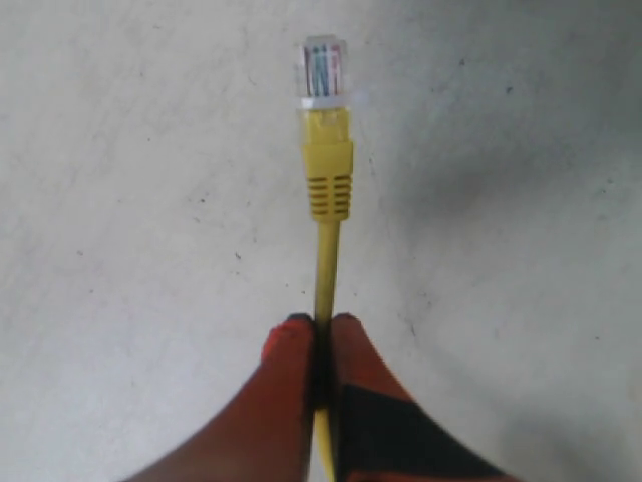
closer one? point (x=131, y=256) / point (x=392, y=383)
Point (x=392, y=383)
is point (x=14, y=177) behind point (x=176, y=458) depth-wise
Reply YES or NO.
YES
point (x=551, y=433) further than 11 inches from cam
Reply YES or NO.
NO
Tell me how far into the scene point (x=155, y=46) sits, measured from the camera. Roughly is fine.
7 inches
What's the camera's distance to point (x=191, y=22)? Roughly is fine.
7 inches
